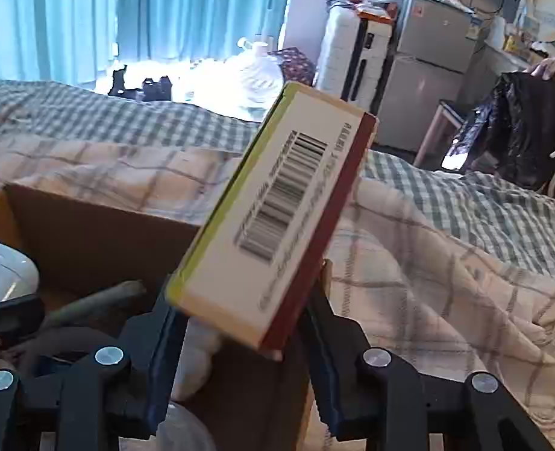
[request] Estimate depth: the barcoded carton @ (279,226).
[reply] 0.085 metres
